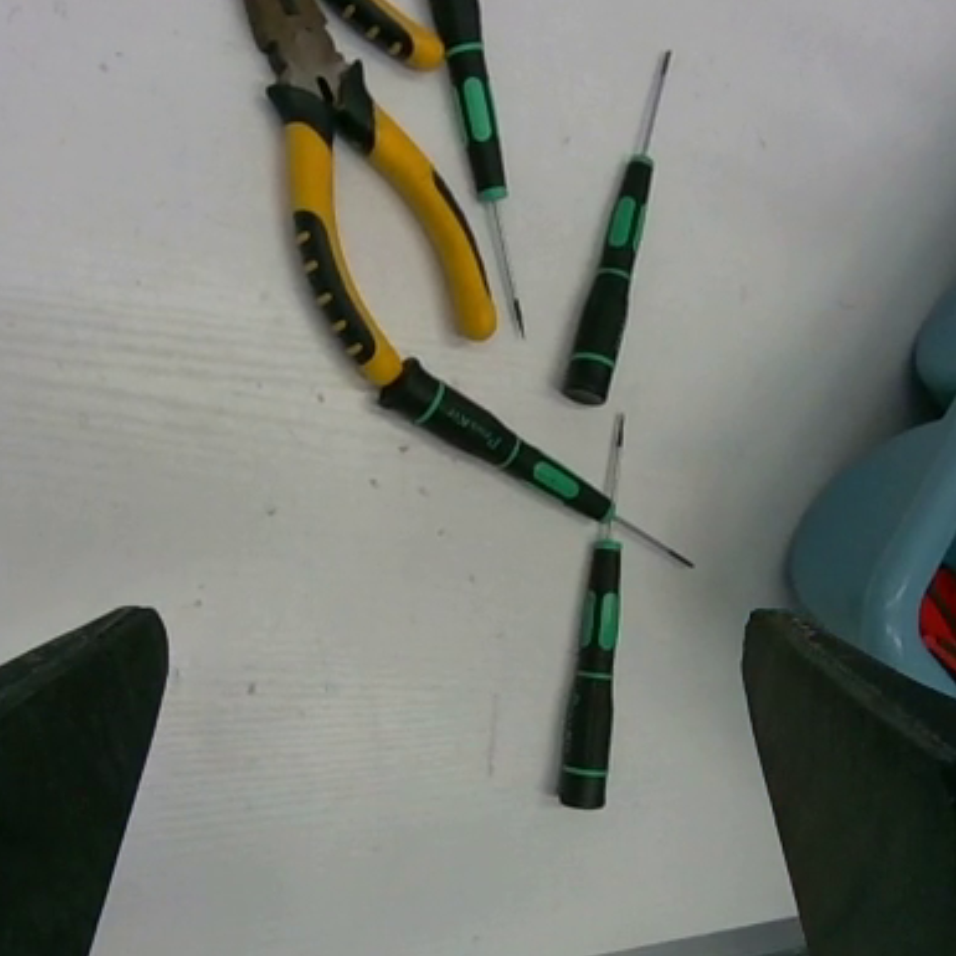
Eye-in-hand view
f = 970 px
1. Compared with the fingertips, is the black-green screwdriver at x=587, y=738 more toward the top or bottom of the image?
bottom
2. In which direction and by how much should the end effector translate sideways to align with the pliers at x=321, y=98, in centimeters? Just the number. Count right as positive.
-4.6
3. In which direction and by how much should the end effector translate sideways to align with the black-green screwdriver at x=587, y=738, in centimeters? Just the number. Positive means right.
+4.1
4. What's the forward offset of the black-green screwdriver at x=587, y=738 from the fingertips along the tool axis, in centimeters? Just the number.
7.9
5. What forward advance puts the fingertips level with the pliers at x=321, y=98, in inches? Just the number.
8.2
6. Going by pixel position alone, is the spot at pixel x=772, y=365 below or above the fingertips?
above
